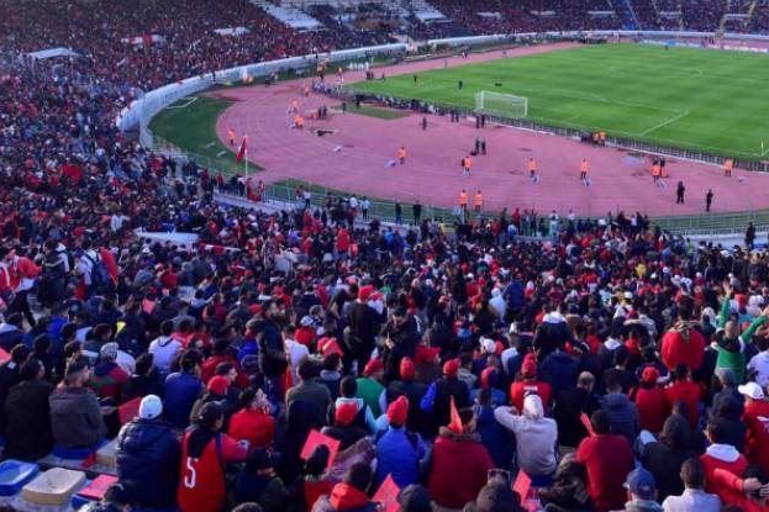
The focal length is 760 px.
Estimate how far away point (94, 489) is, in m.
6.48
